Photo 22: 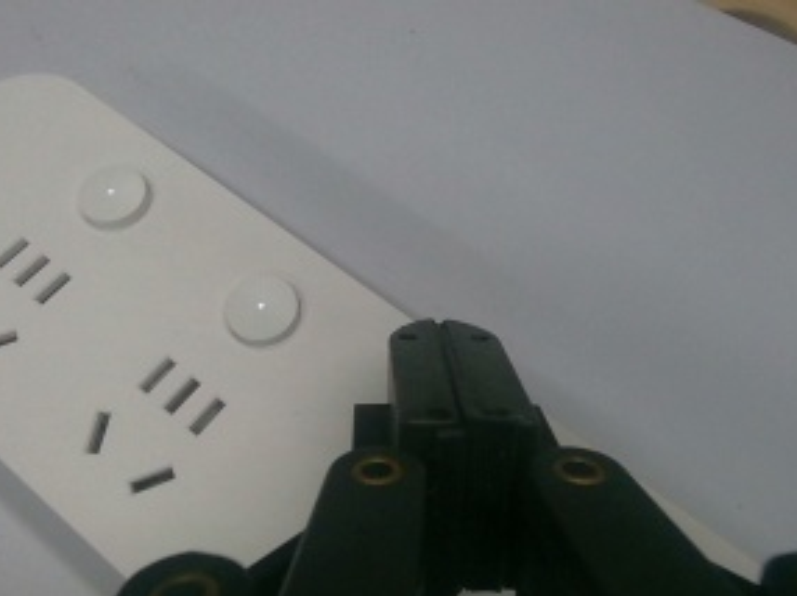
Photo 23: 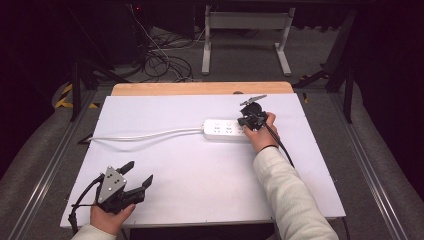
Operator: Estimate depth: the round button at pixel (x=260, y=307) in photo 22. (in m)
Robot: Close to 0.12m.
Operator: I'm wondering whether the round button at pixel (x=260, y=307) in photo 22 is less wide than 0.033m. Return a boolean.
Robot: True
